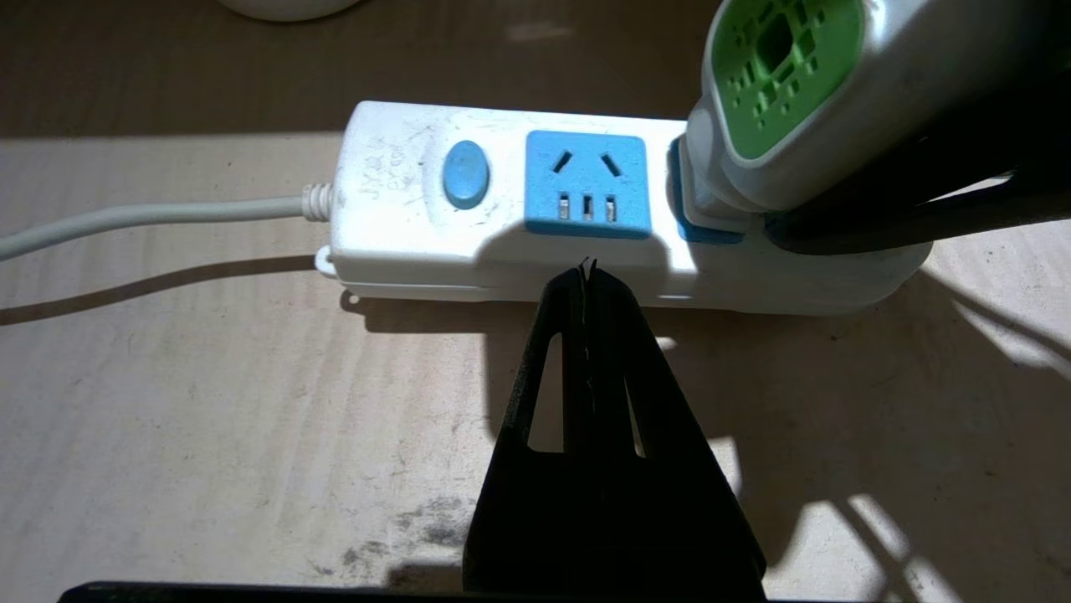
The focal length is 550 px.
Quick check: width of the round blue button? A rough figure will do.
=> 1 centimeter.
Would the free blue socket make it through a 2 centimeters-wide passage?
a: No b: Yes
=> a
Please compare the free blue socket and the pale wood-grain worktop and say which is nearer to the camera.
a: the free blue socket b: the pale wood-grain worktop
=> a
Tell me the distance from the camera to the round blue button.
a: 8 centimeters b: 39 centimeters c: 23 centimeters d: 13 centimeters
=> d
